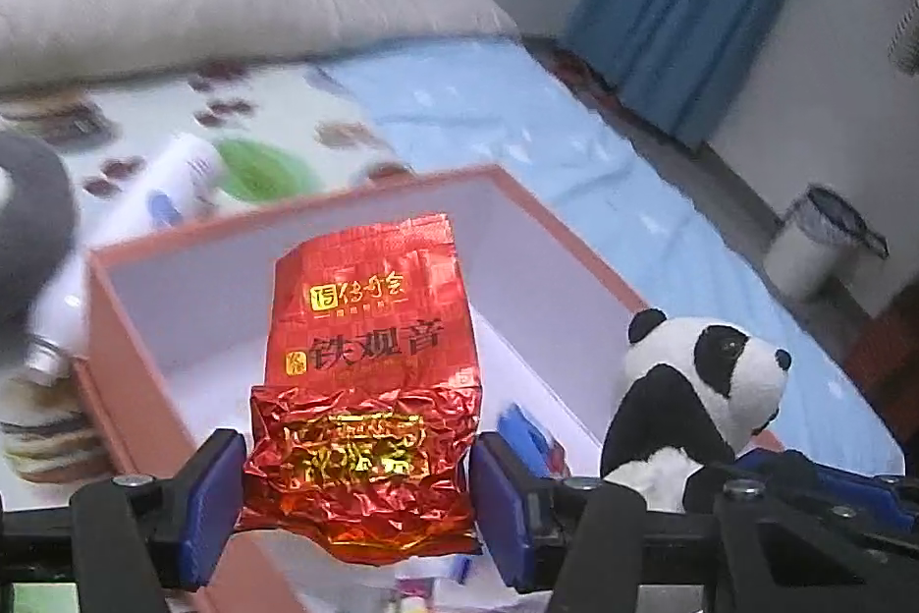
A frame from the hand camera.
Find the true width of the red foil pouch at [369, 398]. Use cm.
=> 5.2
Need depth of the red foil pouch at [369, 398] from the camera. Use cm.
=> 16.6
